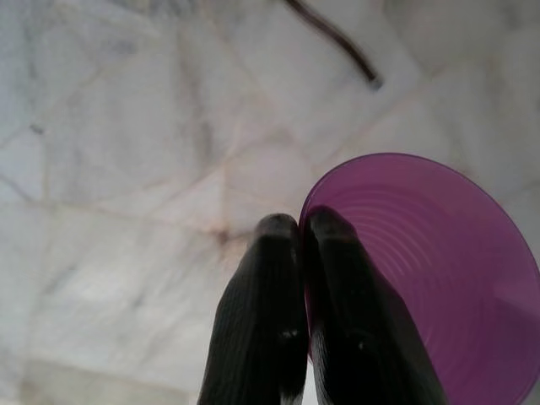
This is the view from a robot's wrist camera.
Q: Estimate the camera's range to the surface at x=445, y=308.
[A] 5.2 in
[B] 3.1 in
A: A
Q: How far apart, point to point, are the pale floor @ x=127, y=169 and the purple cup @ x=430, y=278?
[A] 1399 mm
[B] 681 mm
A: B
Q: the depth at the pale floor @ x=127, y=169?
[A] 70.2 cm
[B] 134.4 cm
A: A
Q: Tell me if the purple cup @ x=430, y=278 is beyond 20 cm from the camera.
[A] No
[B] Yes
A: A
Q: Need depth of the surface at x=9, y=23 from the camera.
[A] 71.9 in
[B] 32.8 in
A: B
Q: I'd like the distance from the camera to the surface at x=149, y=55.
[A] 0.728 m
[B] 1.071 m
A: A
